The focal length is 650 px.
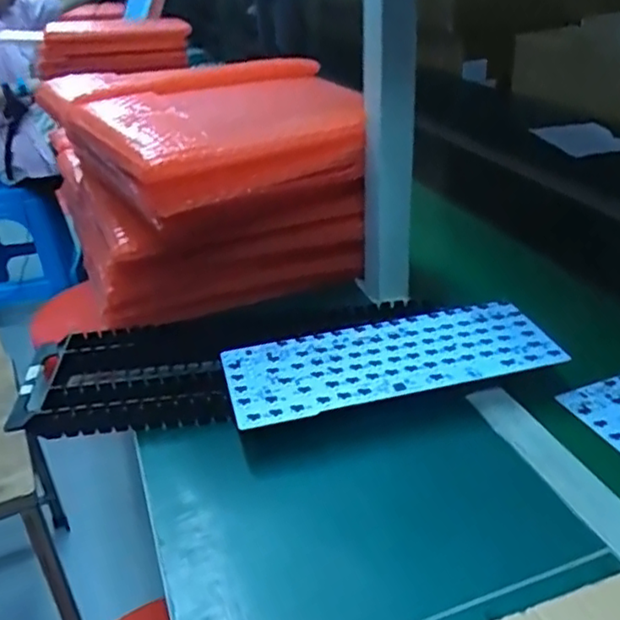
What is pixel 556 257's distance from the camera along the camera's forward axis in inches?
70.69

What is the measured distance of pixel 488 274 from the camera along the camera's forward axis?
186.4cm

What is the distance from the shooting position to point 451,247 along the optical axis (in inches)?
72.30

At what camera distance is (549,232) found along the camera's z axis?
1.774 metres

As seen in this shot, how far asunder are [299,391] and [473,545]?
193 millimetres

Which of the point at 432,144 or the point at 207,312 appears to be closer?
the point at 207,312

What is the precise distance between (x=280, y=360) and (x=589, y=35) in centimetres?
172.6

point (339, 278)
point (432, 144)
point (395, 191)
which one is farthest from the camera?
point (432, 144)

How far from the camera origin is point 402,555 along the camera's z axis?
20.36 inches

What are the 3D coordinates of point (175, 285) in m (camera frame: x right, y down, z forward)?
(-0.150, -0.027, 0.726)

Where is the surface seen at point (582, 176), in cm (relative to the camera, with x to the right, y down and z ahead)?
(52.8, -25.8, 126.9)

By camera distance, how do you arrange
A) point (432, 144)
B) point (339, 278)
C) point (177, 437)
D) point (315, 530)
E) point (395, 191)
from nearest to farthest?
point (315, 530) < point (177, 437) < point (395, 191) < point (339, 278) < point (432, 144)

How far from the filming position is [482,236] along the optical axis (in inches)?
71.40

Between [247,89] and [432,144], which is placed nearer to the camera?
[247,89]

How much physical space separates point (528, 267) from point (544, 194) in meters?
0.209

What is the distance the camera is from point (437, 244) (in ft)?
6.000

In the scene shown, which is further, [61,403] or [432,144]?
[432,144]

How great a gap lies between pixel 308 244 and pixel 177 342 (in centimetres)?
18.9

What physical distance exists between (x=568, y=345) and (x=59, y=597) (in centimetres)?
142.8

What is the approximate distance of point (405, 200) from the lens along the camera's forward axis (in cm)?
74.1

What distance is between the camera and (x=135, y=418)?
60.5 cm

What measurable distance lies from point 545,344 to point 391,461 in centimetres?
20.1

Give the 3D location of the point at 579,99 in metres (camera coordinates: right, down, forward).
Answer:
(0.813, -0.635, 1.972)
